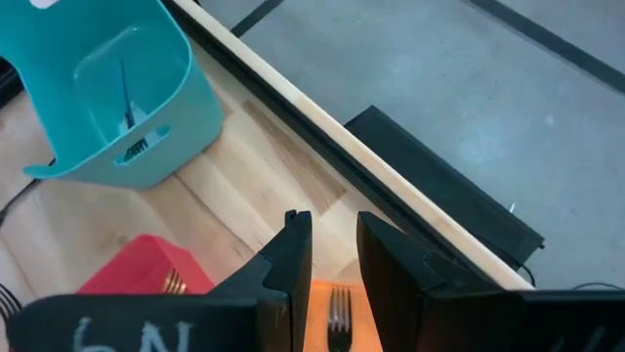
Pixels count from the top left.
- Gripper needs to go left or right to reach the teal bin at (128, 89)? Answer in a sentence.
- Measured against the claw, the teal bin at (128, 89) lies left.
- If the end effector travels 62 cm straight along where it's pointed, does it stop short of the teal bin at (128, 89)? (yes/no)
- No
